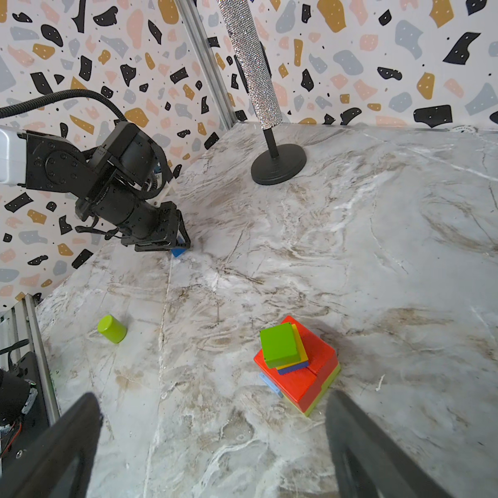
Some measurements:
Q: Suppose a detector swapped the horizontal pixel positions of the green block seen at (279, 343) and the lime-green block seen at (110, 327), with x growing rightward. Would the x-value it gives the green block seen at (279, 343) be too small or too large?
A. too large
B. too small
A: B
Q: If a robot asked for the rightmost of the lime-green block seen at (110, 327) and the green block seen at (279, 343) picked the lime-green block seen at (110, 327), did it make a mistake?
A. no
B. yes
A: B
